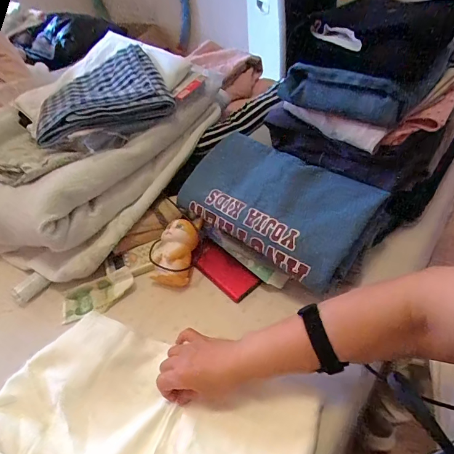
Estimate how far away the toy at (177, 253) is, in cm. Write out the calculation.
Opposite edges: (181, 218), (165, 285)
True size ≈ 11.8 cm
Size in pixels = √((181 − 165)² + (285 − 218)²) = 69 px
Focal length ≈ 360 px
Depth = focal length × true size ÷ size in pixels = 360 × 11.8 ÷ 69 = 61.6 cm
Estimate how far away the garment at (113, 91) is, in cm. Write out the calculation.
Opposite edges: (39, 145), (158, 70)
True size ≈ 27.0 cm
Size in pixels = √((158 − 39)² + (145 − 70)²) = 141 px
Depth = focal length × true size ÷ size in pixels = 360 × 27.0 ÷ 141 = 68.9 cm
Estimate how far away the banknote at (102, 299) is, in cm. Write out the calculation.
Opposite edges: (62, 311), (134, 281)
True size ≈ 13.0 cm
Size in pixels = √((134 − 62)² + (311 − 281)²) = 78 px
Depth = focal length × true size ÷ size in pixels = 360 × 13.0 ÷ 78 = 60.0 cm
